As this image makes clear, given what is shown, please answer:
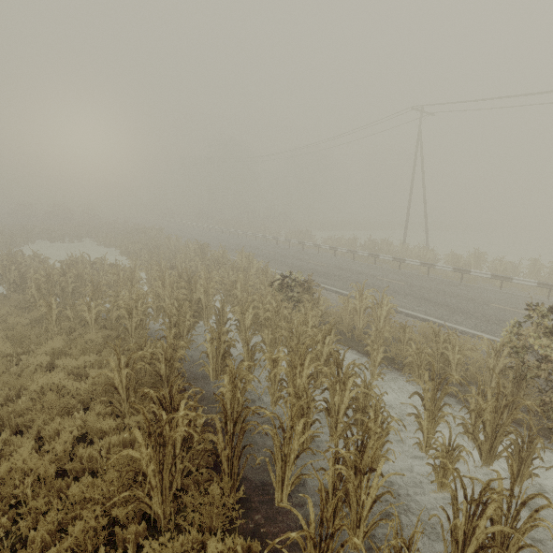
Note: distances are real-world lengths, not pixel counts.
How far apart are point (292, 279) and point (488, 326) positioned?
7.48 m

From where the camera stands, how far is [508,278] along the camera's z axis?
15.6 m

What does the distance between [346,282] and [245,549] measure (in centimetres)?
1369

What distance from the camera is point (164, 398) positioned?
4880 millimetres

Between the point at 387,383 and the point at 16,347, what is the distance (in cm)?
1083

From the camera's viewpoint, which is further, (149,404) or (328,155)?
(328,155)

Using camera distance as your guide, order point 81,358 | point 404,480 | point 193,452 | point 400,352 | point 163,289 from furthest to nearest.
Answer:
point 163,289 → point 400,352 → point 81,358 → point 404,480 → point 193,452

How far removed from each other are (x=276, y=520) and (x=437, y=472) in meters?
2.87

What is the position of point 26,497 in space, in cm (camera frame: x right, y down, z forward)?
(-386, 341, 474)

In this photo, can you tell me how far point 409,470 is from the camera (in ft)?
18.4

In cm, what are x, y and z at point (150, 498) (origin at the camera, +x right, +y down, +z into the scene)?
(-189, 332, 456)

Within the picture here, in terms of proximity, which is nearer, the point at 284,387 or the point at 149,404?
the point at 149,404

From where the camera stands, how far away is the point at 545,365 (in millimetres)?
6401

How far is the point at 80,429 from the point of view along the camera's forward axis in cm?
583

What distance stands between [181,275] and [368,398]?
29.6 ft

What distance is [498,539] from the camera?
143 inches

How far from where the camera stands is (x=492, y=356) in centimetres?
701

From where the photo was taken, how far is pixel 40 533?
4.13 metres

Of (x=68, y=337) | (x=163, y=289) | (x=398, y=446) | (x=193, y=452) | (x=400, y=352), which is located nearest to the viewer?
(x=193, y=452)

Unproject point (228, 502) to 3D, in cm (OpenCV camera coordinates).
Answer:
(-70, 333, 446)

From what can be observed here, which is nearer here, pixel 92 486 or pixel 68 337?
pixel 92 486
